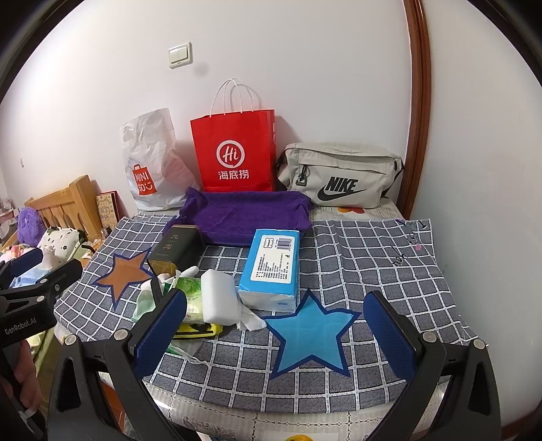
The width across the blue tissue pack located at (270,277) works out to 9.2 centimeters.
As for the grey checked cloth located at (347,259) and the blue star located at (311,332), the farther away is the grey checked cloth.
Comparing the white sponge block located at (219,291) with the grey Nike pouch located at (334,173), the object at greater depth is the grey Nike pouch.
Going straight from the blue star located at (311,332) to the white sponge block located at (219,291) covers 15.6 centimeters.
The picture puts the blue tissue pack located at (270,277) at a depth of 32.5 centimeters.
